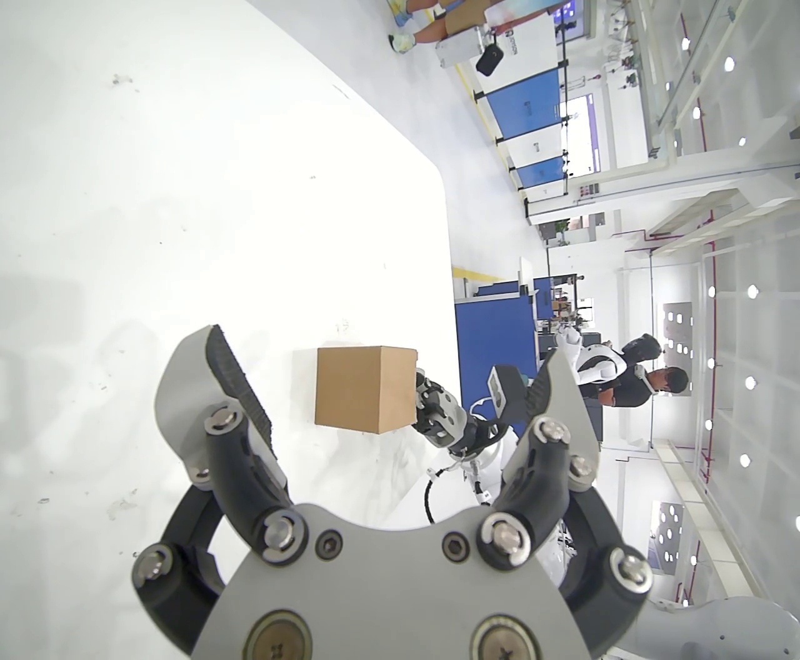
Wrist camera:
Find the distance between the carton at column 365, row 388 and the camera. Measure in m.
0.284 m
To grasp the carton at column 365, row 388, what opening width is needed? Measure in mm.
104 mm
